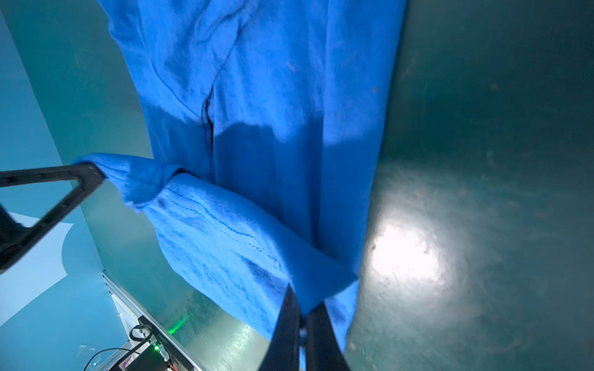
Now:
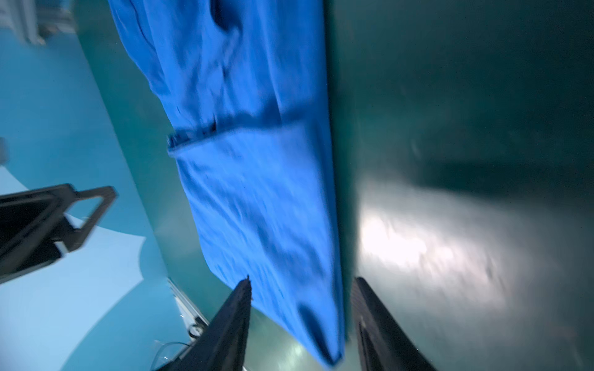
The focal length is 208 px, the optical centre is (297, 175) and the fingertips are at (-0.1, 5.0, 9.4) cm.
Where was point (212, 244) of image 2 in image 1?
[175, 245]
